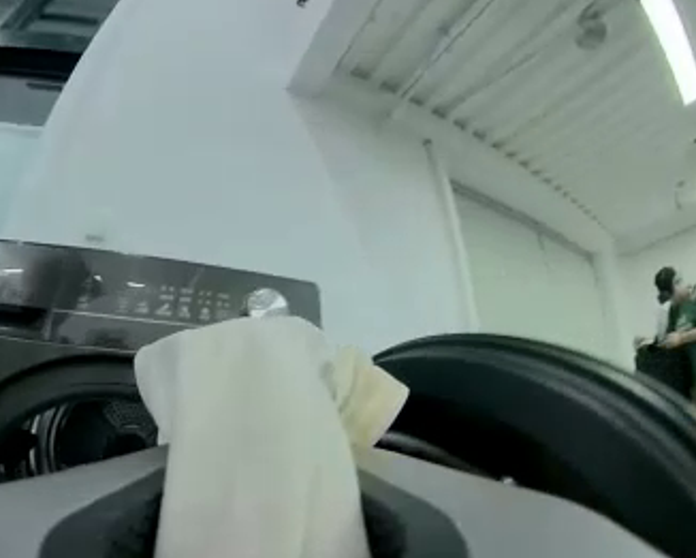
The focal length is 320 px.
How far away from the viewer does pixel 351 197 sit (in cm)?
177.3

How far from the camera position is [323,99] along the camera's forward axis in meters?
1.949

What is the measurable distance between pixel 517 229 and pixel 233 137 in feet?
9.730

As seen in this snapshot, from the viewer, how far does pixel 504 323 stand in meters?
2.615

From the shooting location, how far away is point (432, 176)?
2.343 meters

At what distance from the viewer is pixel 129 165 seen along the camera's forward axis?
1106mm

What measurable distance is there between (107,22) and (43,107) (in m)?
0.665

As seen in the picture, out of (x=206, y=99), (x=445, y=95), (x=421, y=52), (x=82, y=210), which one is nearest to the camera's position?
(x=82, y=210)

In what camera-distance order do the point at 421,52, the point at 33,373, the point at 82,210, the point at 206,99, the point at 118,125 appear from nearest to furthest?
1. the point at 33,373
2. the point at 82,210
3. the point at 118,125
4. the point at 206,99
5. the point at 421,52

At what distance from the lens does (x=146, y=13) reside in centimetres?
141.0

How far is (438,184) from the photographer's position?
2336 millimetres

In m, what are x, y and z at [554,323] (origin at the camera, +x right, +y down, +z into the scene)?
(2.135, 0.443, 3.204)

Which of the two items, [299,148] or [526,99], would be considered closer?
[299,148]

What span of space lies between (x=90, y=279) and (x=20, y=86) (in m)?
2.279

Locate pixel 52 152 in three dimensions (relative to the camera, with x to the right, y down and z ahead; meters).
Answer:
(-1.183, -0.546, 0.916)

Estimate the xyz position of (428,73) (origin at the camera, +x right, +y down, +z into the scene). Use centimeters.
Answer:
(61.5, -141.2, 208.9)

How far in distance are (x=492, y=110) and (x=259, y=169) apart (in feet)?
6.679

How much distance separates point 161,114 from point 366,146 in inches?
49.07

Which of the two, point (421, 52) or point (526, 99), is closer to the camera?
point (421, 52)

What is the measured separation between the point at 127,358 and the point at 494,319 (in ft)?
8.633

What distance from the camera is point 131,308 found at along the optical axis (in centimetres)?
34.4

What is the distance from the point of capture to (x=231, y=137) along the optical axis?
145.3 cm

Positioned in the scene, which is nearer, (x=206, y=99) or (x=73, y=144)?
(x=73, y=144)
